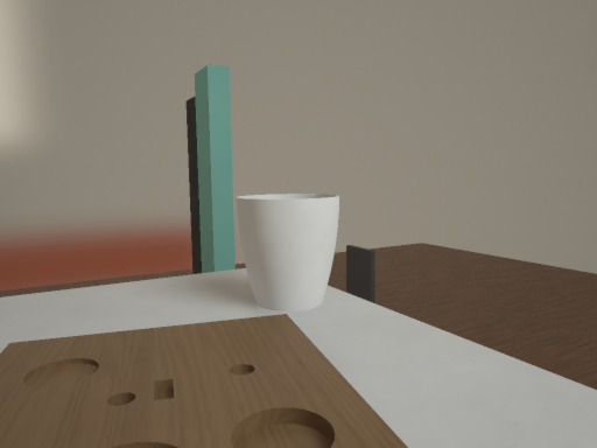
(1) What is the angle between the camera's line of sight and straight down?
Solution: around 84°
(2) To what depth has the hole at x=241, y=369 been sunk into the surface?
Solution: around 4 millimeters
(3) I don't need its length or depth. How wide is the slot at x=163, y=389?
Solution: around 9 millimeters
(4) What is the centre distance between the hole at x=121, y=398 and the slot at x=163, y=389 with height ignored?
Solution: around 20 millimeters
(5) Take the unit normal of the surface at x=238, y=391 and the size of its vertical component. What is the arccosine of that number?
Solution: around 0°
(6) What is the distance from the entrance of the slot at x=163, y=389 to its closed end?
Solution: around 6 millimeters
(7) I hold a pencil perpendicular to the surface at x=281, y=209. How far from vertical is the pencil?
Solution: around 88°
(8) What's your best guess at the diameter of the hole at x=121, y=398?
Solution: around 13 millimeters
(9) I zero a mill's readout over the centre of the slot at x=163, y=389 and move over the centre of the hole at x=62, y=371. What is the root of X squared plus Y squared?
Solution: around 66 millimeters
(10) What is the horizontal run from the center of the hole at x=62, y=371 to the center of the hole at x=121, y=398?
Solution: around 55 millimeters
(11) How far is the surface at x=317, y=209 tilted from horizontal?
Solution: around 88°
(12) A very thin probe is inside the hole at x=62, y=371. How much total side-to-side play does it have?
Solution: around 37 millimeters
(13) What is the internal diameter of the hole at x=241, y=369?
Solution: around 14 millimeters
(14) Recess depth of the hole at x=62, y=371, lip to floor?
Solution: around 3 millimeters
